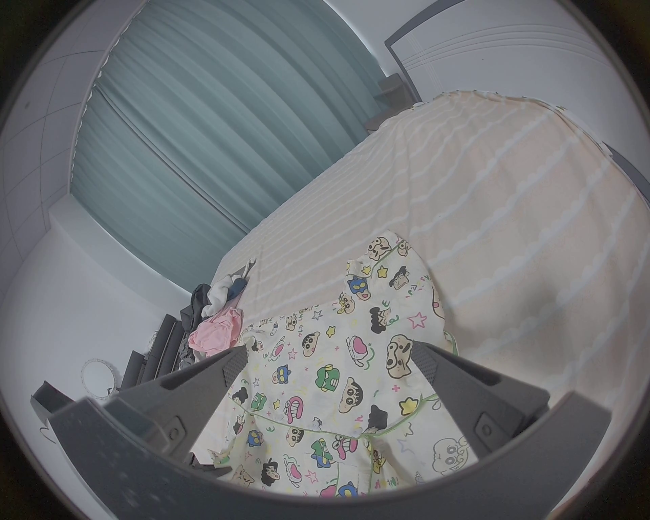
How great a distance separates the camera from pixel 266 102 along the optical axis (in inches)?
36.79

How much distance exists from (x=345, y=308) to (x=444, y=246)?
0.21 meters

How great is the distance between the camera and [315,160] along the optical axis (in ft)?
4.14

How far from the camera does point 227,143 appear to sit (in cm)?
108.5

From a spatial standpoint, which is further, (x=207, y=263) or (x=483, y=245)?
(x=207, y=263)

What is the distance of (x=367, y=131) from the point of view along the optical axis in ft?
3.90

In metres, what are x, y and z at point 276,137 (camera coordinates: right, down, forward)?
(-0.358, -0.908, 1.118)

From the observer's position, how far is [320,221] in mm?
643

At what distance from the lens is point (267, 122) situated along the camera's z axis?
1031mm

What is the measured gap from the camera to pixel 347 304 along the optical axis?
0.33 meters

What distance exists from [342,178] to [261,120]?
2.838 ft

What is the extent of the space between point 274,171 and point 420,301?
1.42 m

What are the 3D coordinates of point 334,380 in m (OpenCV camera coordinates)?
(0.016, 0.201, 0.257)

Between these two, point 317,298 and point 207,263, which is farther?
point 207,263

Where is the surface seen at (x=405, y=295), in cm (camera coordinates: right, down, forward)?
(11.6, 5.1, 23.7)

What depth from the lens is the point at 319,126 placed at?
109.6 cm

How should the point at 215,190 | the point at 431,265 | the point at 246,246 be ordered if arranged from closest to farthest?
the point at 431,265 < the point at 246,246 < the point at 215,190

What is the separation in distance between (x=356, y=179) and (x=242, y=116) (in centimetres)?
107.1

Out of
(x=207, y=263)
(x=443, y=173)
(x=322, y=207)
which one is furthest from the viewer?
(x=207, y=263)

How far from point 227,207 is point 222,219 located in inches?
5.54

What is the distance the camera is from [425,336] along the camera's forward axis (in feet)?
0.60

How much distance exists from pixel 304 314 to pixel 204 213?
5.369 feet

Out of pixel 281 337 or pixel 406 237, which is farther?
pixel 281 337
